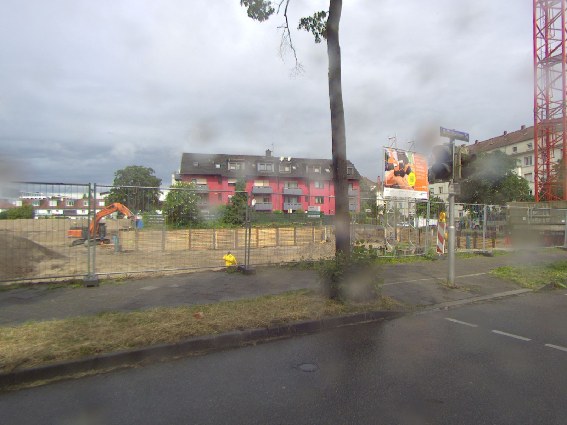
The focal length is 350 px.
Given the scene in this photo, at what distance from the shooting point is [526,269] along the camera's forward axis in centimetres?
918

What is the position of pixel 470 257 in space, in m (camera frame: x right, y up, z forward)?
(6.49, -1.50, 12.04)

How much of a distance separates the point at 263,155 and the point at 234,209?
23346 mm

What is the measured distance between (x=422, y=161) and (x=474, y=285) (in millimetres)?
9455

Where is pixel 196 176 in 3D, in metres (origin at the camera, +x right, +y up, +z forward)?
(-15.18, 6.08, 61.21)

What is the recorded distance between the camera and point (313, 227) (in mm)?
51668

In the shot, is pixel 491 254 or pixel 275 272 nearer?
pixel 275 272

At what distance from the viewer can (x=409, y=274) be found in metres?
8.40

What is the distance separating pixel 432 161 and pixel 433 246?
18.6 ft

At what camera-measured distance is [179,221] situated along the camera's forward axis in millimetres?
44014

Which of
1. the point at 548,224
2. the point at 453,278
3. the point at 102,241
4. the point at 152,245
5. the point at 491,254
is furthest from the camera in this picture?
the point at 102,241

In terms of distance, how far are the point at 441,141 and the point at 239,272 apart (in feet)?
17.7

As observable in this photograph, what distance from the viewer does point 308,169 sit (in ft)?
220

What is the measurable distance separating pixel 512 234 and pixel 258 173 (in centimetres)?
4362

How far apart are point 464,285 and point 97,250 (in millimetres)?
39299

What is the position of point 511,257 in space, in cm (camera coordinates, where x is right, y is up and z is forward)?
(809, -154, 1229)

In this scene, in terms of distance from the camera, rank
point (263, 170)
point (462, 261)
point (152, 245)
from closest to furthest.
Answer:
point (462, 261) → point (152, 245) → point (263, 170)

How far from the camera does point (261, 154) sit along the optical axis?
6862 cm

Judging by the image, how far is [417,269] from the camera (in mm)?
9265

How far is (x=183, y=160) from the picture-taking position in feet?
204

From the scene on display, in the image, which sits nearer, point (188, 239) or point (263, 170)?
point (188, 239)

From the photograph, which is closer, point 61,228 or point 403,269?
point 403,269

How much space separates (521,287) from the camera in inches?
321
